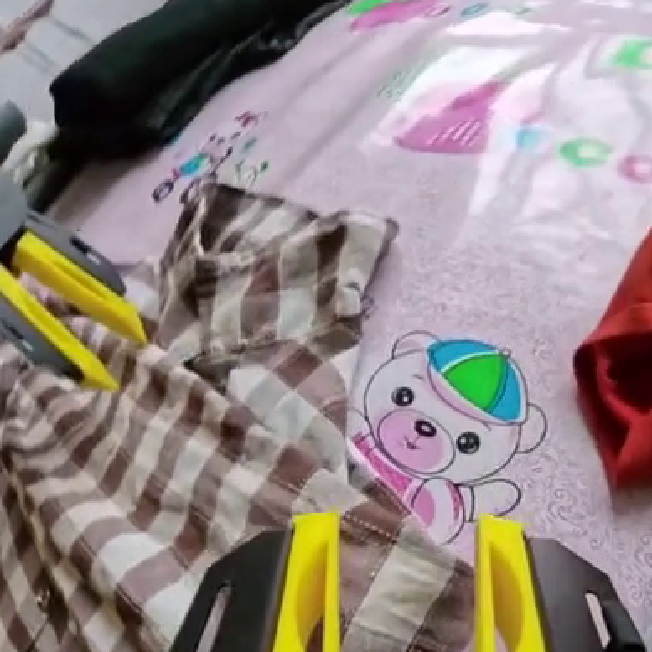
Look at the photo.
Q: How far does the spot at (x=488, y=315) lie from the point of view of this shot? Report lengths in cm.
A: about 28.2 cm
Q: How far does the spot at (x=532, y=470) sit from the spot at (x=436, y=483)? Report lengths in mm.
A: about 51 mm
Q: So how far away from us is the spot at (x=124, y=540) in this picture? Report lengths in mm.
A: about 255 mm
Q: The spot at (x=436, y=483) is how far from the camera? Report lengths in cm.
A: about 23.1 cm
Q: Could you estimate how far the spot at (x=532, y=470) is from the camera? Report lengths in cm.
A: about 21.4 cm
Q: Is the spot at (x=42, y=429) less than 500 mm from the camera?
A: yes
